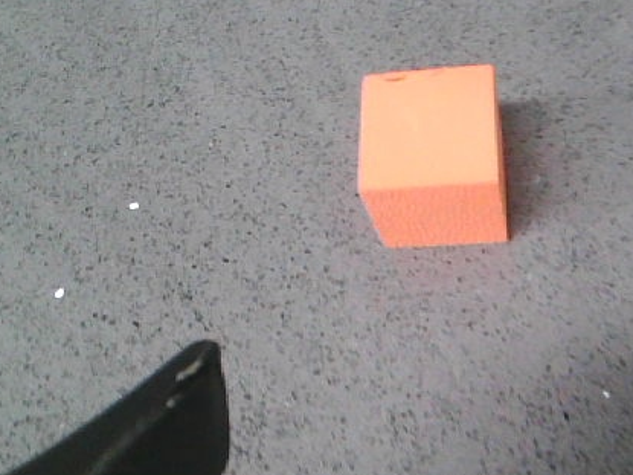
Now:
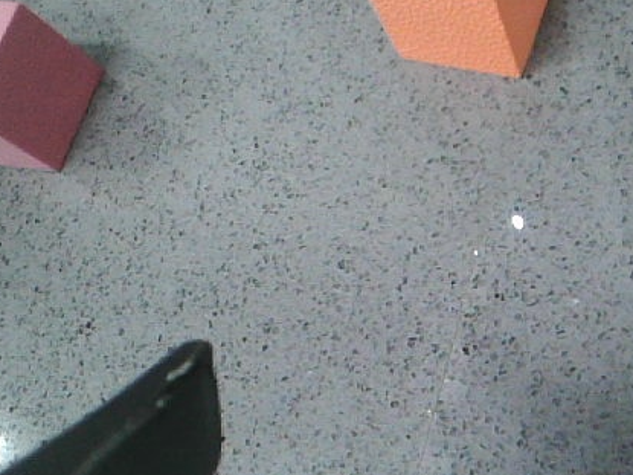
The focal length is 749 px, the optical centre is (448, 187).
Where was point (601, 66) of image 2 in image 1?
[167, 293]
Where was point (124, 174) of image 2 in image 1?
out of view
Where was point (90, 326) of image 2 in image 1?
out of view
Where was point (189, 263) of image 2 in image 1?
out of view
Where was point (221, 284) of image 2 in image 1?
out of view
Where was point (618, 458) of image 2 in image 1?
out of view
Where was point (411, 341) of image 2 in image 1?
out of view
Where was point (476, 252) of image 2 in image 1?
out of view
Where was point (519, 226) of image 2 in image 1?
hidden
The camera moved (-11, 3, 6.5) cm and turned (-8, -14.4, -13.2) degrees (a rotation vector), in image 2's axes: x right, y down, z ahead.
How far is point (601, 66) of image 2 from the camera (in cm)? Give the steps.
In image 1: (167, 293)
Lens distortion: small
Corrected for the turn = (167, 293) rotated by (8, 14.4, 13.2) degrees = (363, 143)
Disparity in x = 363 - 601 = -238 px
Pixels from centre = 363 - 448 = -85 px
Depth = (focal length · move right - pixels from centre · move ahead) / disparity = (749 · (-11) - (-85) · 6.5) / (-238) = (-8239 - (-552.5)) / (-238) = -7686.5 / (-238) = 32.3 cm
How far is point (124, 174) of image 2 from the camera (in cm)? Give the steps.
In image 1: out of view, so can't triangulate
Depth by eye ≈ 36.6 cm
